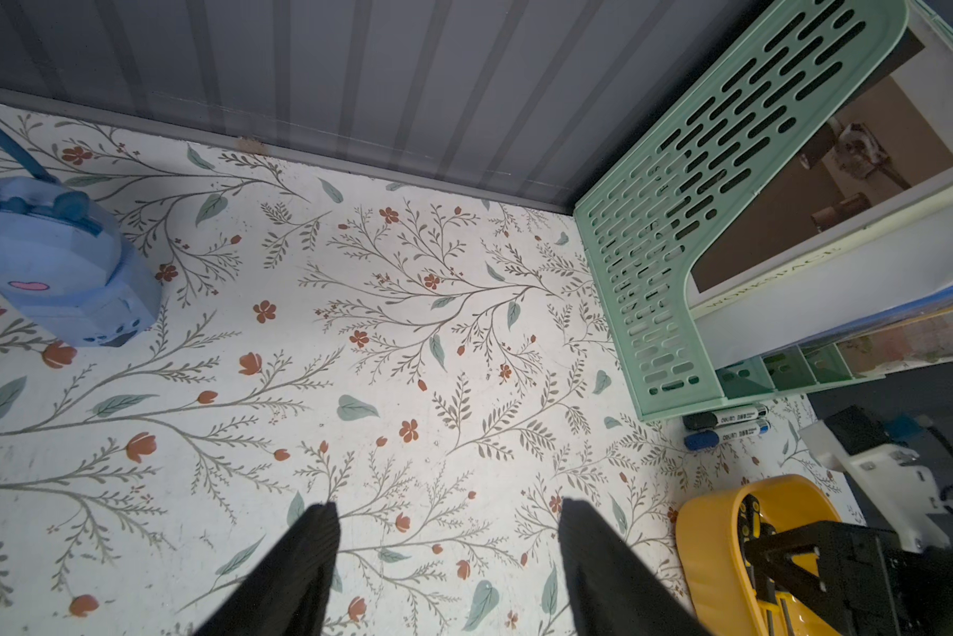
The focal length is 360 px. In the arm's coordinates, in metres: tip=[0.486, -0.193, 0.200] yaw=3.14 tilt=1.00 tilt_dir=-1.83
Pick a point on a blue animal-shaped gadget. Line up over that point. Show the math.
Blue animal-shaped gadget: pixel (29, 232)
Where the gripper would land: (347, 518)
Error right in the picture ≈ -0.162 m
Error up in the picture ≈ 0.103 m
Picture right, in the arm's axes = (cos(yaw), sin(yaw)) = (cos(3.14), sin(3.14)) = (-1.000, 0.002)
Picture up, in the arm's axes = (-sin(yaw), cos(yaw)) = (-0.002, -1.000)
Move = error right × picture right + error up × picture up = -0.162 × (-1.000, 0.002) + 0.103 × (-0.002, -1.000) = (0.162, -0.103) m
Target = tip + move = (0.486, -0.193) + (0.162, -0.103) = (0.648, -0.296) m
Distance to move = √(0.162² + (-0.103)²) = 0.192 m
Lined up to begin with (within 0.02 m)? 0.192 ≥ 0.02, so no
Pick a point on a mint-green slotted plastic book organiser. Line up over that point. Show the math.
Mint-green slotted plastic book organiser: pixel (675, 191)
Where the gripper would land: (347, 518)
Error right in the picture ≈ 0.255 m
Error up in the picture ≈ 0.254 m
Picture right, in the arm's axes = (cos(yaw), sin(yaw)) = (cos(3.14), sin(3.14)) = (-1.000, 0.002)
Picture up, in the arm's axes = (-sin(yaw), cos(yaw)) = (-0.002, -1.000)
Move = error right × picture right + error up × picture up = 0.255 × (-1.000, 0.002) + 0.254 × (-0.002, -1.000) = (-0.256, -0.253) m
Target = tip + move = (0.486, -0.193) + (-0.256, -0.253) = (0.230, -0.446) m
Distance to move = √((-0.256)² + (-0.253)²) = 0.360 m
Lined up to begin with (within 0.02 m)? 0.360 ≥ 0.02, so no
